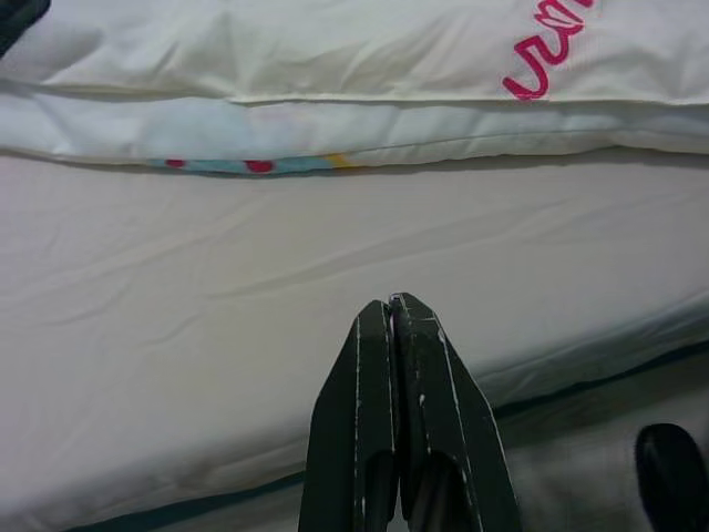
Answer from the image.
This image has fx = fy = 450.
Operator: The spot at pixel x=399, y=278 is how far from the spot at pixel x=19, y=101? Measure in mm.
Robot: 224 millimetres
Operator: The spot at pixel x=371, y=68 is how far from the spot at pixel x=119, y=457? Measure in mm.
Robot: 224 millimetres
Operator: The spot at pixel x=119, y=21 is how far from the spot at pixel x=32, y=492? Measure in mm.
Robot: 230 millimetres
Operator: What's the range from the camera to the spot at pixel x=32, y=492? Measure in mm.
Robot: 210 millimetres
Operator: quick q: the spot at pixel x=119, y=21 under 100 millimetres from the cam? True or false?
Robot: False
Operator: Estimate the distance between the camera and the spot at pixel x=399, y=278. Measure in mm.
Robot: 230 millimetres
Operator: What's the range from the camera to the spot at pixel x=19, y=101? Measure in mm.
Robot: 238 millimetres
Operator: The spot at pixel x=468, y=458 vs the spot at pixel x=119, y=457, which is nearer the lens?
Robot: The spot at pixel x=468, y=458
